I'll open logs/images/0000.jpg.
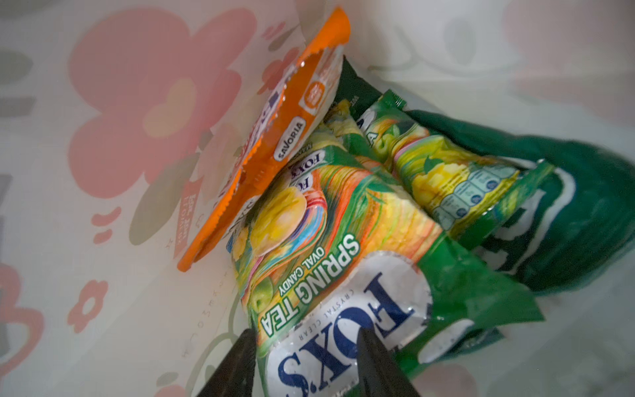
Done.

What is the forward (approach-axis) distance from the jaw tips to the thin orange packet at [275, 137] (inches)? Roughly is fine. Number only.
2
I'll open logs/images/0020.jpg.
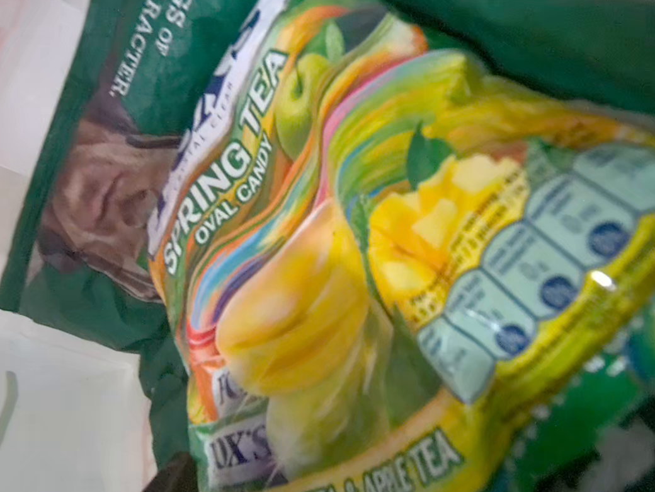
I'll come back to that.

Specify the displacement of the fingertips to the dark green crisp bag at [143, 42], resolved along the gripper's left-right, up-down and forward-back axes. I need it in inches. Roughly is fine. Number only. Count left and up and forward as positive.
2, 3, 3
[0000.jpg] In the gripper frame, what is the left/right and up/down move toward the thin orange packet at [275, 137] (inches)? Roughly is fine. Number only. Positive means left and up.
1, 3
